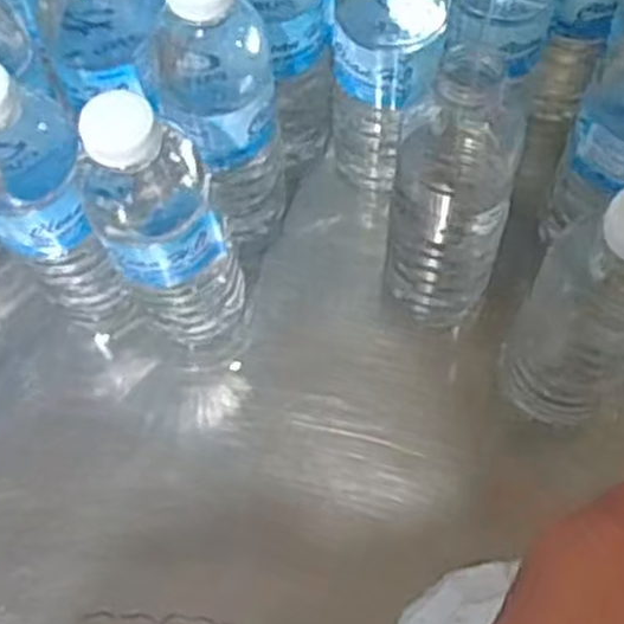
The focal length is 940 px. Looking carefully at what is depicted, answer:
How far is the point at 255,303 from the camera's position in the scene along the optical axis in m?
0.578

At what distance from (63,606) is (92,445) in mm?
88

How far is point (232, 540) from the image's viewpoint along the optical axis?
52.2 centimetres

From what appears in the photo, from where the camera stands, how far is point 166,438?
551mm

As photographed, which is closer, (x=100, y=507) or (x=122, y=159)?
(x=122, y=159)

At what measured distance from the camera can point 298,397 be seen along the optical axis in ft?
1.833

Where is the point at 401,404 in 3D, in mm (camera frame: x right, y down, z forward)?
(53, 53, 550)

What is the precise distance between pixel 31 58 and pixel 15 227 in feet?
0.279

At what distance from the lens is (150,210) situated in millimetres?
471

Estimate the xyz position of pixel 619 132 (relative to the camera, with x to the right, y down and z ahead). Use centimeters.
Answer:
(14.8, -8.7, 44.3)

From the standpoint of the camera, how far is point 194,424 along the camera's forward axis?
1.816ft

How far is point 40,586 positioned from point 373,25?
1.126 feet

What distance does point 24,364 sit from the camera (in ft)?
1.872

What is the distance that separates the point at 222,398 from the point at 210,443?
2.8 cm

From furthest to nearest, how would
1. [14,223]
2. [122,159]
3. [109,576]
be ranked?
[109,576] > [14,223] > [122,159]

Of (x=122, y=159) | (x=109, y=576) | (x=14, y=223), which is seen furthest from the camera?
(x=109, y=576)

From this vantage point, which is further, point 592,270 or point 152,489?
point 152,489

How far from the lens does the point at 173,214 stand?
1.542ft

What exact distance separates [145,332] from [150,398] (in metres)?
0.041

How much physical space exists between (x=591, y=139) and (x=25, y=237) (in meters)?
0.283

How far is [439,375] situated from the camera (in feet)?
1.806

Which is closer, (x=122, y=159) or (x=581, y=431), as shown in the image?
(x=122, y=159)

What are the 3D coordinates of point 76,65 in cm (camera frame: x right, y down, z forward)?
(-12.0, -12.6, 47.3)
